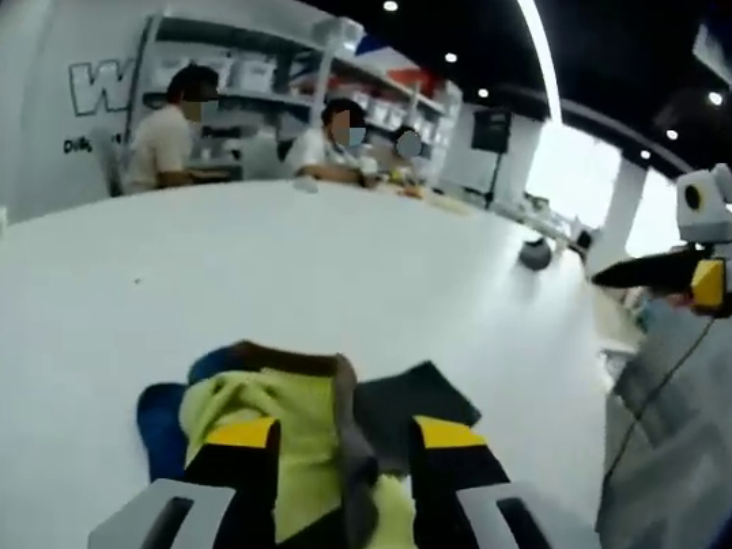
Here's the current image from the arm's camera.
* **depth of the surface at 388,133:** 12 feet
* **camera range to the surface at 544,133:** 14 feet
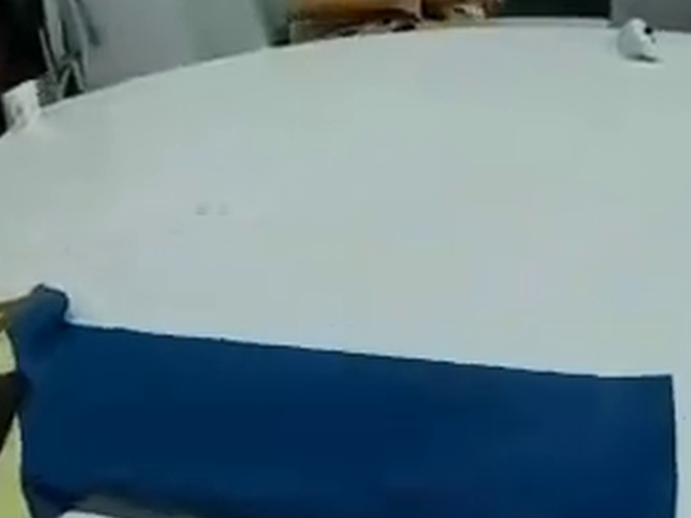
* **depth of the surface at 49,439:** 1 foot
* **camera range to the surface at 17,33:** 7 feet
